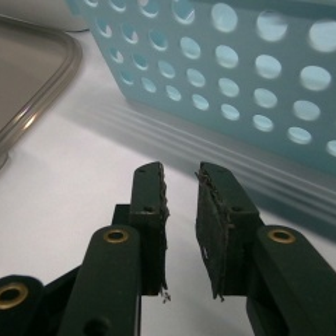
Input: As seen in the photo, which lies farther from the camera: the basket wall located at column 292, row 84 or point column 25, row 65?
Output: point column 25, row 65
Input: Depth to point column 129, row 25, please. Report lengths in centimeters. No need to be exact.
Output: 12
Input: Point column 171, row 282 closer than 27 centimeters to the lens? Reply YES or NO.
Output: YES
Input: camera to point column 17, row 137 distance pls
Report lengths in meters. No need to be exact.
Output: 0.18
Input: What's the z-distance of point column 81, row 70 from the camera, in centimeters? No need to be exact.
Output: 20
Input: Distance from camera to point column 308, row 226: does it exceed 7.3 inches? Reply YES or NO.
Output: NO
